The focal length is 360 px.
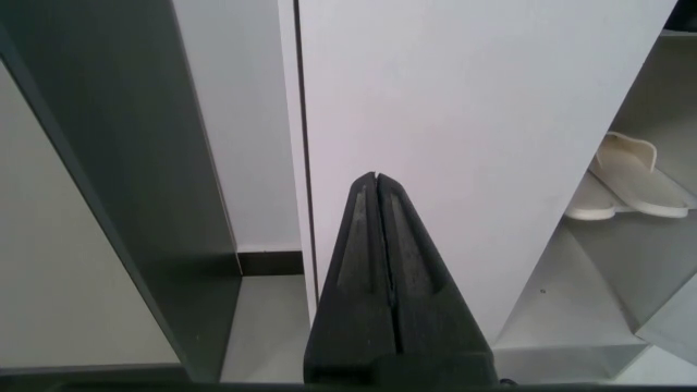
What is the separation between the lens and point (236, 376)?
53.3 cm

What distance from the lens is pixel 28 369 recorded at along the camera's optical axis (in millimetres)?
414

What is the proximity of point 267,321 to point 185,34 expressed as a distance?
44.1 centimetres

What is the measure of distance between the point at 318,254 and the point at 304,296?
328 millimetres

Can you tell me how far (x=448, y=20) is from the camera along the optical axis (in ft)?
0.662

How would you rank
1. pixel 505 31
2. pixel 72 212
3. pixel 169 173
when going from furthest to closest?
pixel 169 173, pixel 72 212, pixel 505 31

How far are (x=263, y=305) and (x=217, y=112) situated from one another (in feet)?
1.098

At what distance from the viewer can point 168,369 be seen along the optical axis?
428 millimetres

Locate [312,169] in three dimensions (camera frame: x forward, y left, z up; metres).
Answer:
(0.271, 0.026, 0.025)

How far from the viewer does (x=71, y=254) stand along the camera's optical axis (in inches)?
11.99

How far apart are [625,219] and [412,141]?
394mm

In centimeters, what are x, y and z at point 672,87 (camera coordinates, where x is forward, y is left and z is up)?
(39.8, -37.0, 12.9)

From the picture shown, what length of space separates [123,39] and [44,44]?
3.53 inches

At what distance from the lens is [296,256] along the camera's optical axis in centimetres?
63.9

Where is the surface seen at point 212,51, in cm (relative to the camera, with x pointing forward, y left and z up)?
(42.3, 15.9, 17.9)

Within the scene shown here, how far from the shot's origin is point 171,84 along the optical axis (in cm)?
39.0

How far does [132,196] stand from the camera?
0.314 m

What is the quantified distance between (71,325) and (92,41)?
0.283 m

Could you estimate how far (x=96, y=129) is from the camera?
0.880 feet

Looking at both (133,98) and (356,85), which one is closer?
(356,85)

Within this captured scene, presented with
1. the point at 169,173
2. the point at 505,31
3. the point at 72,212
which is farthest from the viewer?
the point at 169,173

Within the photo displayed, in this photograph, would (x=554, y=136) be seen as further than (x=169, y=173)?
No

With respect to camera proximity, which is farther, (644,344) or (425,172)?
(644,344)
